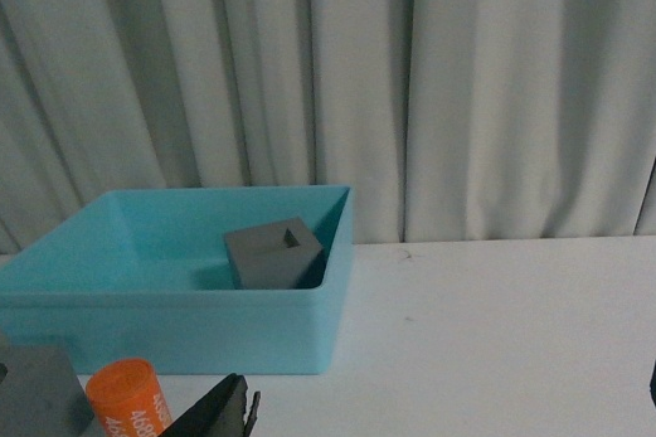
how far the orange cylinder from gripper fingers 33.3 cm
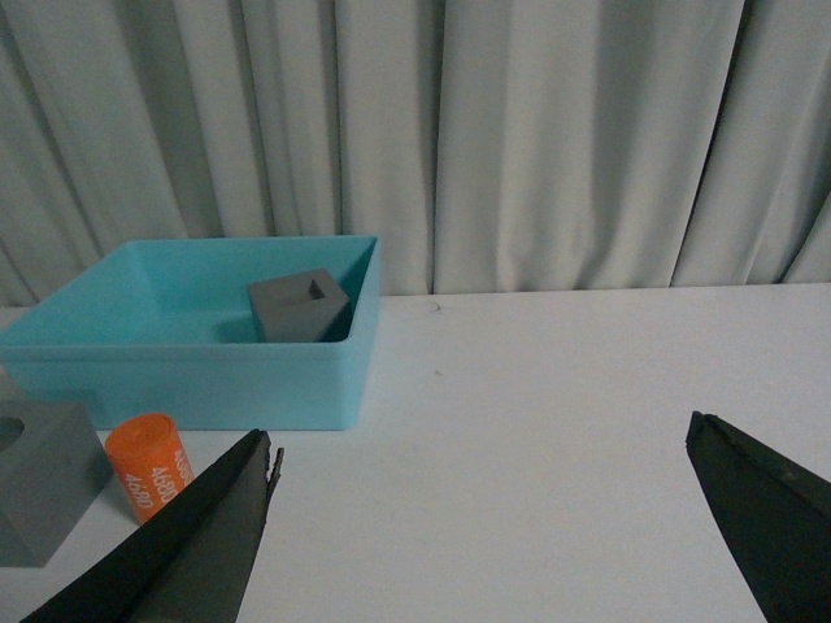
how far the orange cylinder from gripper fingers 33.1 cm
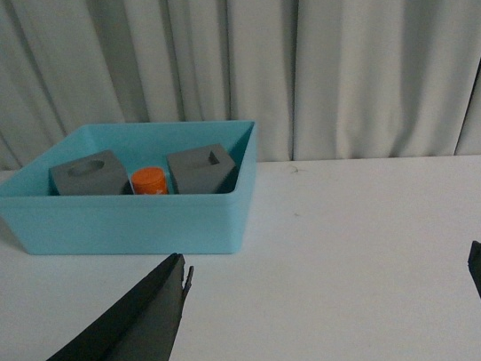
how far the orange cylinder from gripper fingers 44.1 cm
